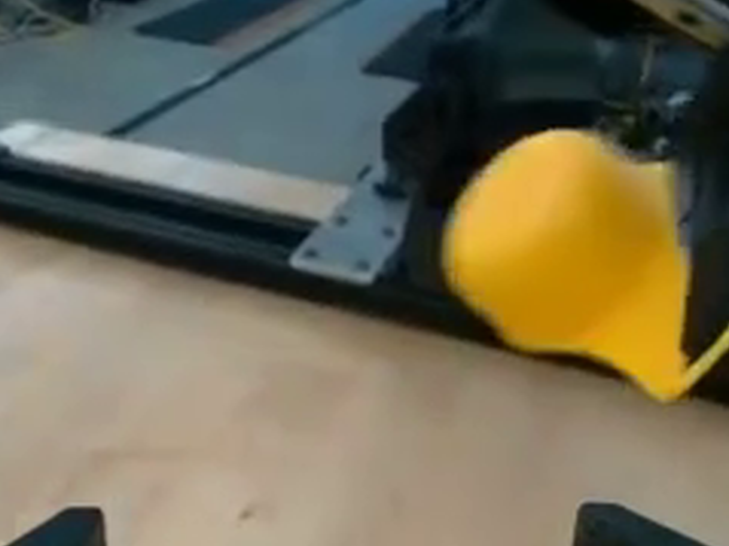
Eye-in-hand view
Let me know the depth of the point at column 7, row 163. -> The camera sees the point at column 7, row 163 at a depth of 66.5 cm.
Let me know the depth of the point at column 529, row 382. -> The camera sees the point at column 529, row 382 at a depth of 52.4 cm.
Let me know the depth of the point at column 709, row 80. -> The camera sees the point at column 709, row 80 at a depth of 29.0 cm.
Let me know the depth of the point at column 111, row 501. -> The camera sees the point at column 111, row 501 at a depth of 39.2 cm.
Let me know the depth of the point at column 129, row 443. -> The camera sees the point at column 129, row 443 at a depth of 43.1 cm.
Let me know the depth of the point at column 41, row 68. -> The camera sees the point at column 41, row 68 at a depth of 368.7 cm.
